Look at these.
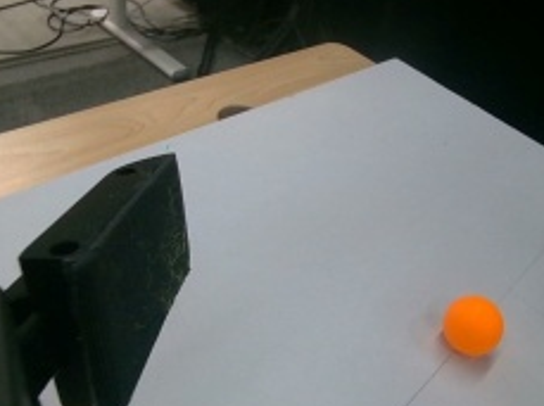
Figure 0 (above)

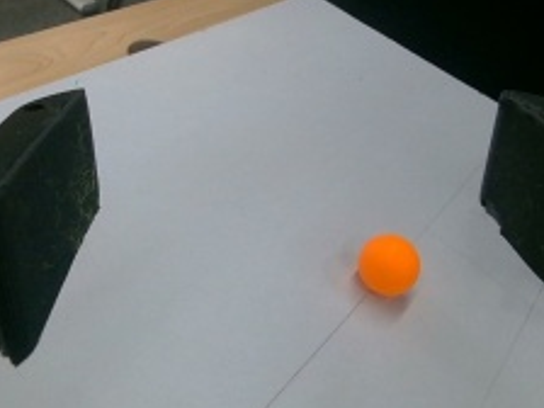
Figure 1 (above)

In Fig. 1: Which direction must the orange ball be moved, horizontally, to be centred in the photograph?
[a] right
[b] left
[b]
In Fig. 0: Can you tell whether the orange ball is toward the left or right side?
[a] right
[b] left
[a]
